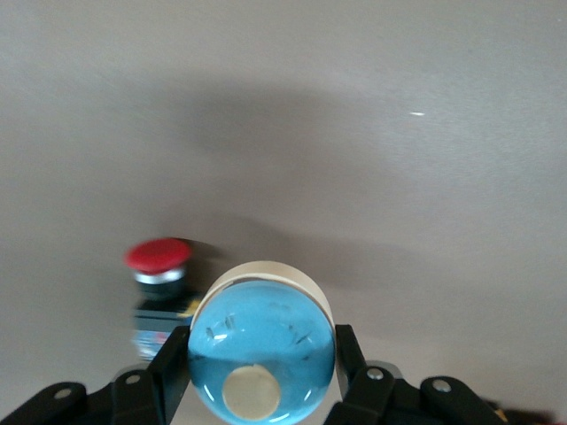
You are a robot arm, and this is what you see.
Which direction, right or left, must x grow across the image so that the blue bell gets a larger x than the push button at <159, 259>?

right

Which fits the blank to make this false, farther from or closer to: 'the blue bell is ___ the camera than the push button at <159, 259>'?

farther from

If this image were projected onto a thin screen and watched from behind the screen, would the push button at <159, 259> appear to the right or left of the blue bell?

right

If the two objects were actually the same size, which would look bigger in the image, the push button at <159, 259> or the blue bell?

the blue bell

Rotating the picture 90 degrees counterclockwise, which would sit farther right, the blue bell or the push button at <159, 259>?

the blue bell

